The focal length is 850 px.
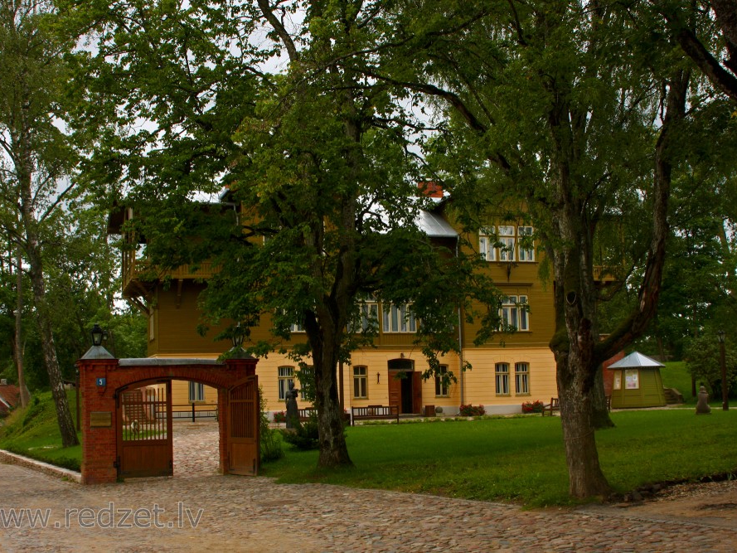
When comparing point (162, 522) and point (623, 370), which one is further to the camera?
point (623, 370)

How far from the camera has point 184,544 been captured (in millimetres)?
10845

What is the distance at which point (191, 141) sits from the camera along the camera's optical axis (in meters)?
17.2

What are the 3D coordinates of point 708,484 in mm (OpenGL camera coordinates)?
(5150, -3153, -12885)

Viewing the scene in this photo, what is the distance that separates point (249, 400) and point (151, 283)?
18013 mm

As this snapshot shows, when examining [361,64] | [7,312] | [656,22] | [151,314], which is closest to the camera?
[656,22]

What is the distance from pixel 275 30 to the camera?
18331 millimetres

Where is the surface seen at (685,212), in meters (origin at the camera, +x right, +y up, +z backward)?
(8.32, 1.68, -22.35)

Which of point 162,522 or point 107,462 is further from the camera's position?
point 107,462

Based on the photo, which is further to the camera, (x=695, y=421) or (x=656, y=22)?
(x=695, y=421)

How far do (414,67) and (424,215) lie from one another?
28.8 meters

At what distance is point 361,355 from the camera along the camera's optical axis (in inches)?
1598

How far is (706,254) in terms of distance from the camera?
1882 inches

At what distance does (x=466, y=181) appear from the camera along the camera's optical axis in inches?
665

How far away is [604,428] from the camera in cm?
2451

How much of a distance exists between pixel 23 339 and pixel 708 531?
4999 cm

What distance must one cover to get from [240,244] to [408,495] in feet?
21.7

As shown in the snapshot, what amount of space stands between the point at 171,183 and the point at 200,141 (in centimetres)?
104

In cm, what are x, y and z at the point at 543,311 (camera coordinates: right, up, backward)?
(871, -173, -4231)

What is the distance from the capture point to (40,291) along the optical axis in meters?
29.5

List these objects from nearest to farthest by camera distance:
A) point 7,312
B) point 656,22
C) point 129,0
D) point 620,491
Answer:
1. point 656,22
2. point 620,491
3. point 129,0
4. point 7,312

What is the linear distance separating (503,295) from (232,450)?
7.43 meters

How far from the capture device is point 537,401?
41.6m
